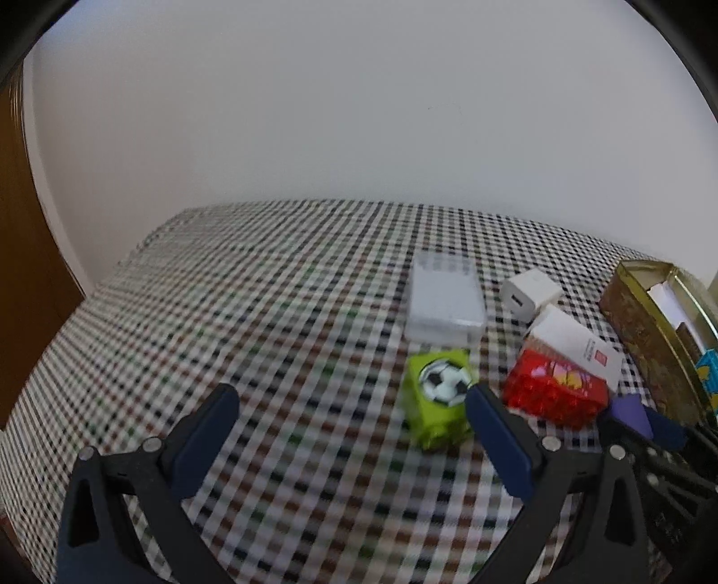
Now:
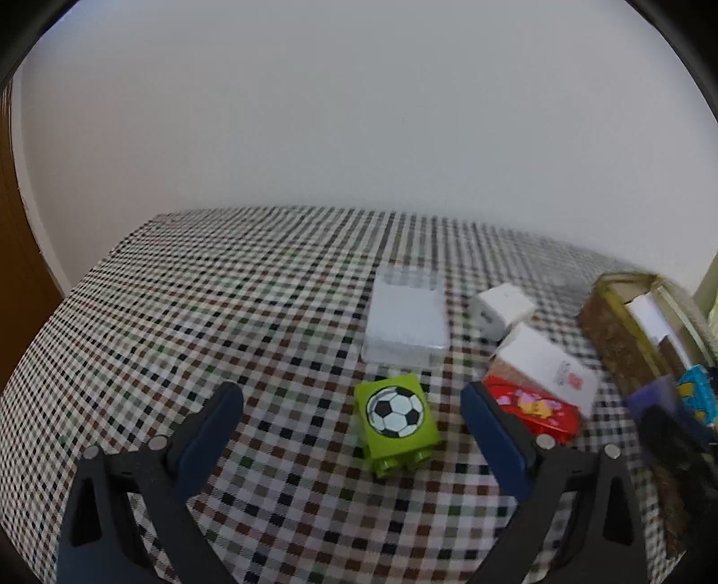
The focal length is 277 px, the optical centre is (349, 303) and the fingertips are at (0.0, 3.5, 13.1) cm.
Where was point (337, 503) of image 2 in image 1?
[388, 475]
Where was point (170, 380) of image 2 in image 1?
[212, 364]
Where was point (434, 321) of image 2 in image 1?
[470, 303]
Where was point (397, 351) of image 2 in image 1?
[437, 331]
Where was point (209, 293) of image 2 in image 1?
[247, 280]
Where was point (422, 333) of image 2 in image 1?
[460, 314]
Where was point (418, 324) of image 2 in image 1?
[455, 306]
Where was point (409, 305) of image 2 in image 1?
[446, 289]
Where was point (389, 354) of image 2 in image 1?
[430, 333]
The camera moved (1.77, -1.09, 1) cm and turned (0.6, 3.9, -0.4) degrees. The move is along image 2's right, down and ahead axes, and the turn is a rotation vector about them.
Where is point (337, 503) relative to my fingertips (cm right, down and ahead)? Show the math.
Same point in image 1: (388, 475)
Lens distortion: too large to triangulate
Depth ≈ 11.9 cm
Right of the camera ≈ -0.6 cm
Down from the camera ≈ 10.6 cm
From the fingertips = (right, down, depth) - fingertips = (-0.6, 10.6, 11.9) - (0.0, 3.5, 13.1) = (-0.6, 7.1, -1.2) cm
Is that point where the fingertips would close? no
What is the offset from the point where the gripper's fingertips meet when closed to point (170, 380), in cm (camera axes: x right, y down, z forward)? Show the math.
Same point in image 1: (212, 364)
Lens distortion: too large to triangulate
Depth ≈ 17.5 cm
Right of the camera ≈ -13.8 cm
Down from the camera ≈ 5.9 cm
From the fingertips = (right, down, depth) - fingertips = (-13.8, 5.9, 17.5) - (0.0, 3.5, 13.1) = (-13.8, 2.4, 4.4) cm
Is that point where the fingertips would close? no
